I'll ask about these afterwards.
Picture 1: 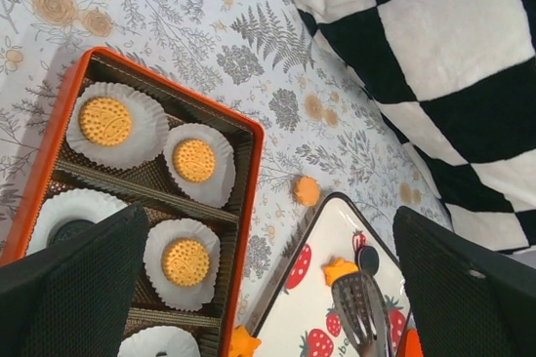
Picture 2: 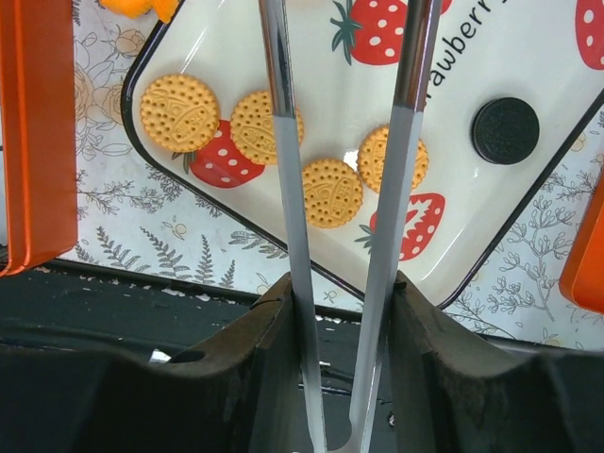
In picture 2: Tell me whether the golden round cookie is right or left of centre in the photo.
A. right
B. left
B. left
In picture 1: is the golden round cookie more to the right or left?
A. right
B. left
B. left
